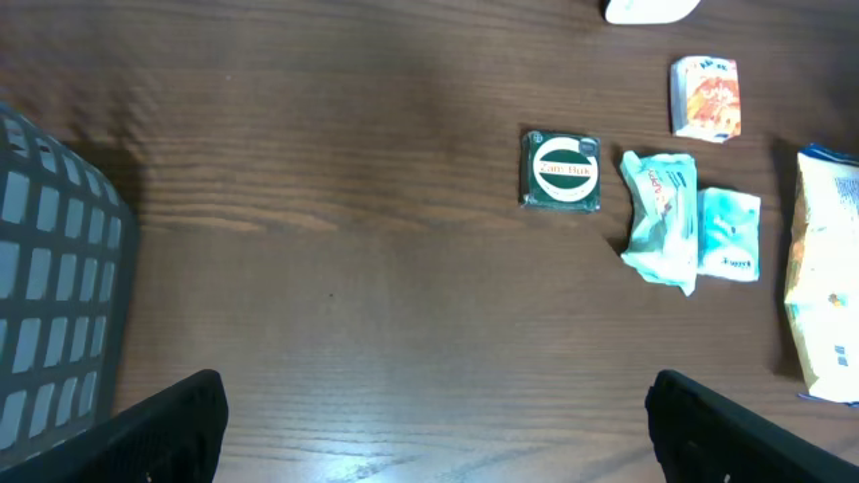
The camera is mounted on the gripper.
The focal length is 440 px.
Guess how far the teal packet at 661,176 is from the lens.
Around 37 cm
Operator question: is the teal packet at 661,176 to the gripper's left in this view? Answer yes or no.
No
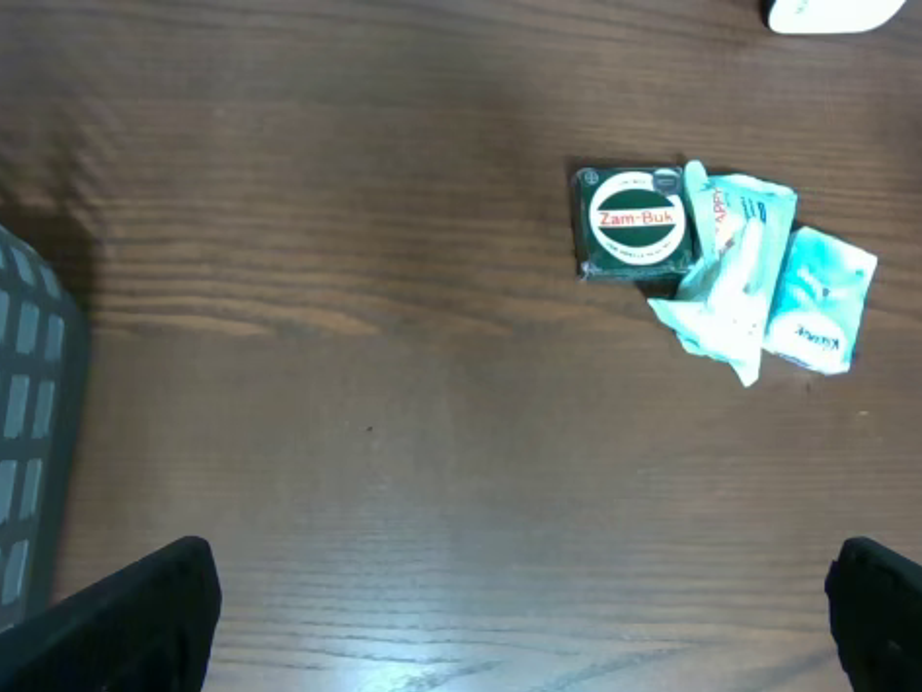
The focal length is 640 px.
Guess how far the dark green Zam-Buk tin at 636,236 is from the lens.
Around 36 cm
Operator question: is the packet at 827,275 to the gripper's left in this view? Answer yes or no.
No
